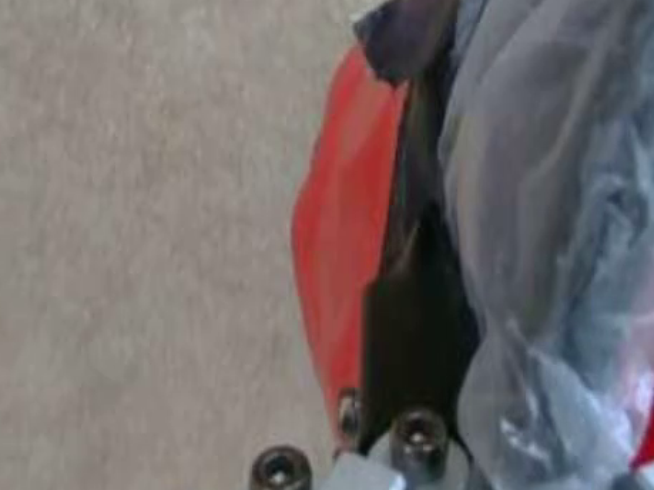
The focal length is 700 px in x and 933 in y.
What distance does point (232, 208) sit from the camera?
1.467 feet

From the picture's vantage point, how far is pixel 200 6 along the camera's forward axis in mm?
466

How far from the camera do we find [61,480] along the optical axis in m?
0.378

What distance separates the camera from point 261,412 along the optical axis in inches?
17.02

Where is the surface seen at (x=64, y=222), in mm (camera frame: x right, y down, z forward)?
(-146, -9, 404)

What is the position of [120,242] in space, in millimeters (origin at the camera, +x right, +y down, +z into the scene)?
(-118, -1, 414)

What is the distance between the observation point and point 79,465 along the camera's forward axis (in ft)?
1.256

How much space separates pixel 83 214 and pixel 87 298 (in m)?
0.037

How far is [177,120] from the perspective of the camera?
17.43 inches

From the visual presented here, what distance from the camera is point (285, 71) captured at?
1.590 feet

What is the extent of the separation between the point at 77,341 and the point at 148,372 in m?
0.040

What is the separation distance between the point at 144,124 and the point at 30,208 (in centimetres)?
7.5

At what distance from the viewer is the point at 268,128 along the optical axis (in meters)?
0.469

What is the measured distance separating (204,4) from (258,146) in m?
0.078

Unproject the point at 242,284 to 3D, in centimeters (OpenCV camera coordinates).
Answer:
(-5.1, 1.9, 44.1)

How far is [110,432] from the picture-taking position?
39.3 centimetres
